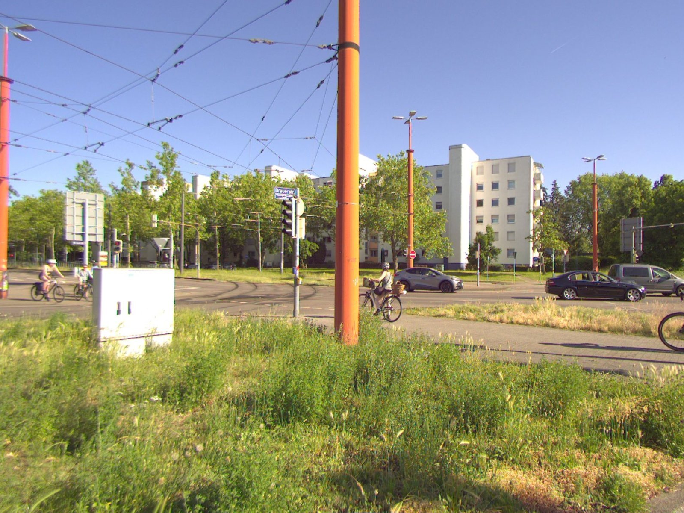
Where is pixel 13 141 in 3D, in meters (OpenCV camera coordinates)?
(-15.86, -5.35, 21.57)

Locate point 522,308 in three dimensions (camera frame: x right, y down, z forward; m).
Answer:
(5.47, 1.52, 12.43)

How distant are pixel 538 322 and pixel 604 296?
38.0ft

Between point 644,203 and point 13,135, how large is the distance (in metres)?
73.3

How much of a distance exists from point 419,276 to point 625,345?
63.0 feet

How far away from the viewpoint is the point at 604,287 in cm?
1915

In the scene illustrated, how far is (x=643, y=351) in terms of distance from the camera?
705cm

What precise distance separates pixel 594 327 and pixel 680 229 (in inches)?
2584

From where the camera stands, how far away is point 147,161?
46.3m

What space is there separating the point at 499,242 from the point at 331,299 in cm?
6779

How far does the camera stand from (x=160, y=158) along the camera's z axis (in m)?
45.9

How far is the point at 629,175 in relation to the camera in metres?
72.9

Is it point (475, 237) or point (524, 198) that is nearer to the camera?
point (475, 237)

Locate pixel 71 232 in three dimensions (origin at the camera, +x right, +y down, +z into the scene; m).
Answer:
(-18.55, -1.57, 30.30)

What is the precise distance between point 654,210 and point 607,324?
58.4 metres

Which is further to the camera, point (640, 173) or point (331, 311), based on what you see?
point (640, 173)

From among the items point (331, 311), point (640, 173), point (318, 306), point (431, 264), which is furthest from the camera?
point (640, 173)

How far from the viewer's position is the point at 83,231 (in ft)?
101

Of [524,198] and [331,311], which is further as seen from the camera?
[524,198]

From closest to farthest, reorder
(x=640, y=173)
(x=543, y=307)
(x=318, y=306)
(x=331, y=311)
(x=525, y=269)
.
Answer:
(x=331, y=311) → (x=543, y=307) → (x=318, y=306) → (x=525, y=269) → (x=640, y=173)

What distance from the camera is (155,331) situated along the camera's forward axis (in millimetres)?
7350

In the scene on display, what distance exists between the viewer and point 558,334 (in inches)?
353

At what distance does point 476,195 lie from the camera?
72.0m
